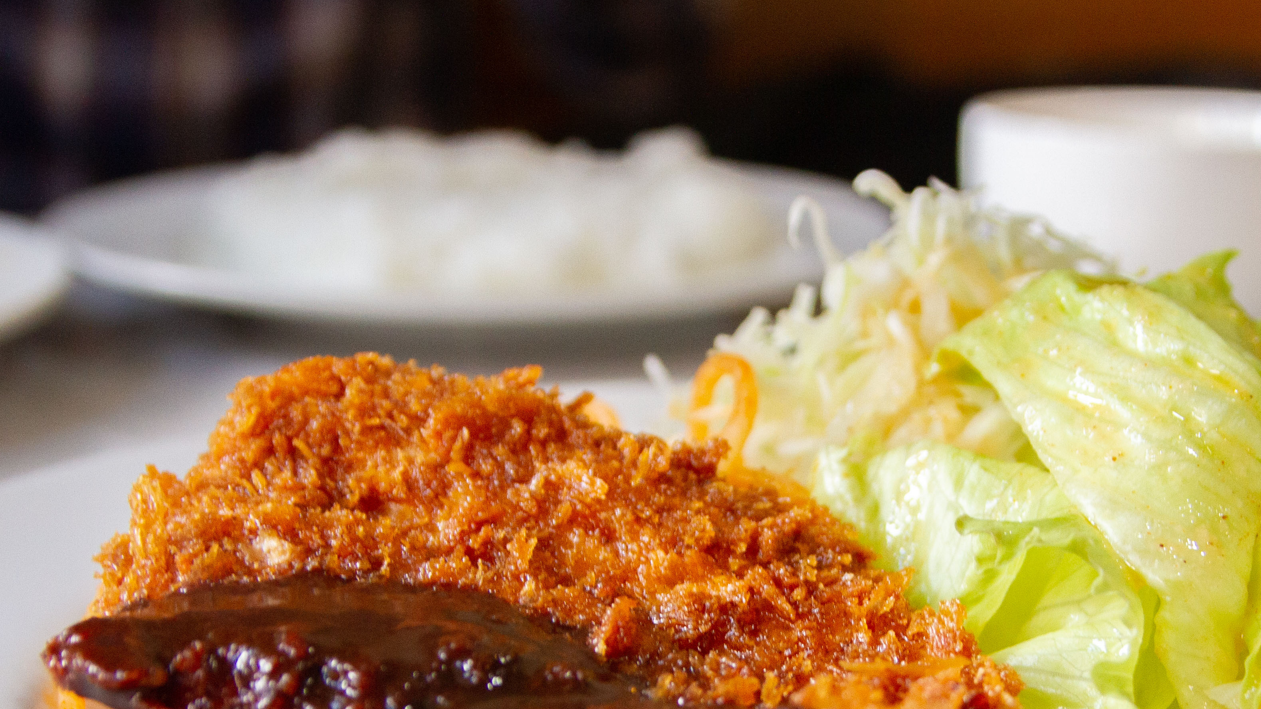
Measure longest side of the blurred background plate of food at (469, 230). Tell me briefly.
My estimate is 0.214 m.

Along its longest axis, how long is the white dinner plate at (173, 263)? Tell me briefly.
I'd put the white dinner plate at (173, 263) at 0.198 m.

